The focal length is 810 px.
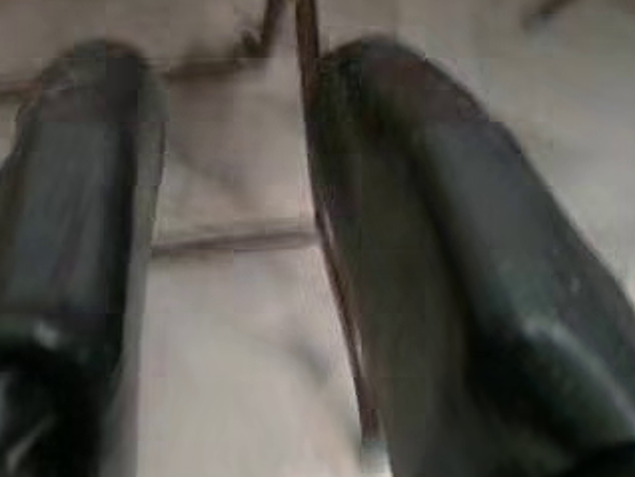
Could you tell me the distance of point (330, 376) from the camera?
2.809 ft

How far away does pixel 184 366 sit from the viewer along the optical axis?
2.795 ft

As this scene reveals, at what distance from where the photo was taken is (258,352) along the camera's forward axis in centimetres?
86.8

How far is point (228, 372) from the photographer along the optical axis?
851 millimetres

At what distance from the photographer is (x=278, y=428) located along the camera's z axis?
0.816m

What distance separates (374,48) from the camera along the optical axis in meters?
0.093

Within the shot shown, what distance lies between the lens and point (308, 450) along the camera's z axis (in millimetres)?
804
